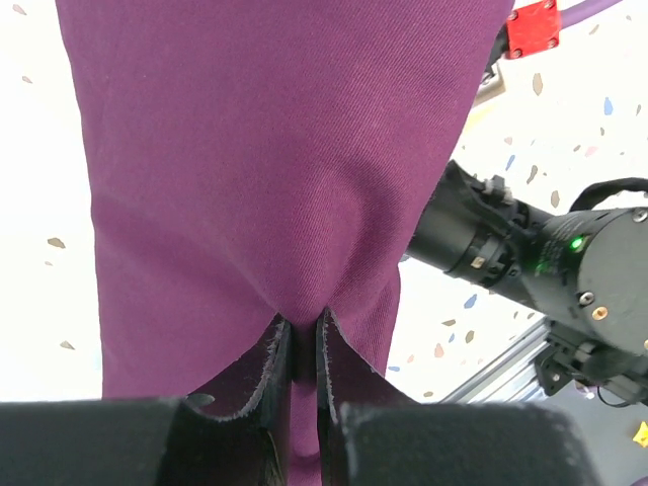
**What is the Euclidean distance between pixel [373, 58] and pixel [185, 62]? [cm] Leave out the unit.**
7.0

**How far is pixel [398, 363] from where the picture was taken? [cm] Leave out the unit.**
38.8

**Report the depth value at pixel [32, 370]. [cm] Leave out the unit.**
25.6

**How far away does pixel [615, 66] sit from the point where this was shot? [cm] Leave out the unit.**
37.8

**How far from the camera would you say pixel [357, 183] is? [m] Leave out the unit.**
0.121

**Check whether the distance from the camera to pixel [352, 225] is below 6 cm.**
No

